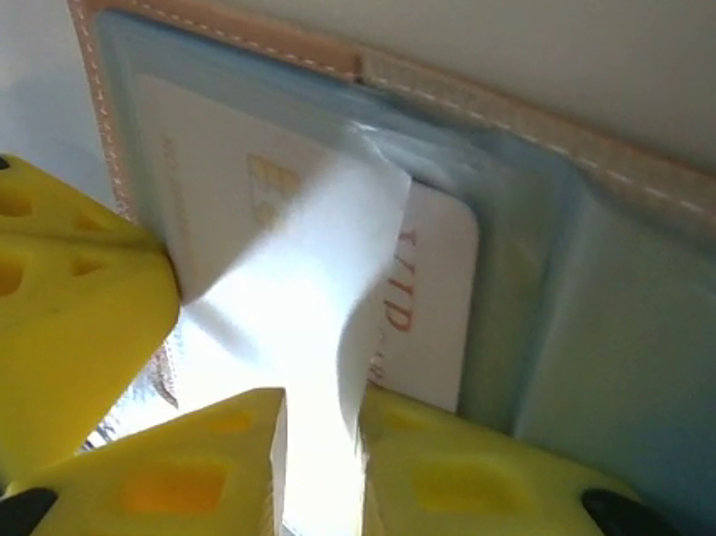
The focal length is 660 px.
tool tip to the pale credit card, distance please
(in millimeters) Reply in plain English.
Distance is 38mm.

